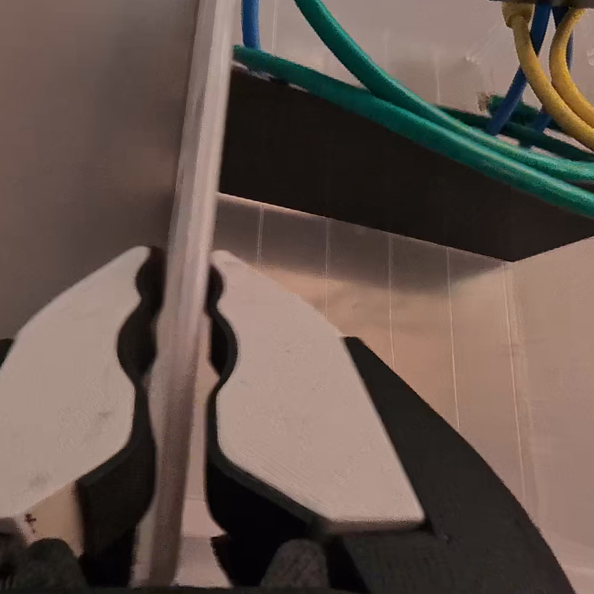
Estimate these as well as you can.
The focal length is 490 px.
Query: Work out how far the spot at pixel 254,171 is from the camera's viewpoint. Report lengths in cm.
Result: 20.2 centimeters
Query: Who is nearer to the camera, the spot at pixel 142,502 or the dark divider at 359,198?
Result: the spot at pixel 142,502
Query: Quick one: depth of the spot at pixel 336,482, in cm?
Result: 7.2 centimeters
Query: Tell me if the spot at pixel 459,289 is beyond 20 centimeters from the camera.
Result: yes
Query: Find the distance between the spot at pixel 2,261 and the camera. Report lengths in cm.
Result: 17.1 centimeters
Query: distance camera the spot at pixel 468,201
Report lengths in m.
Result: 0.229 meters
